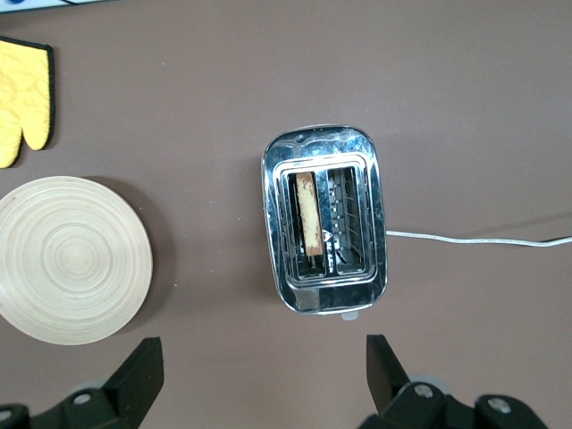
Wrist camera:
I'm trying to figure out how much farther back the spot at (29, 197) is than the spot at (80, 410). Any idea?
About 49.9 cm
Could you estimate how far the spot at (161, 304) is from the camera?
About 64.7 cm
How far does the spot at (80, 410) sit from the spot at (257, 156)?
About 54.6 cm
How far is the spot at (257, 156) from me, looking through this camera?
About 62.0 cm
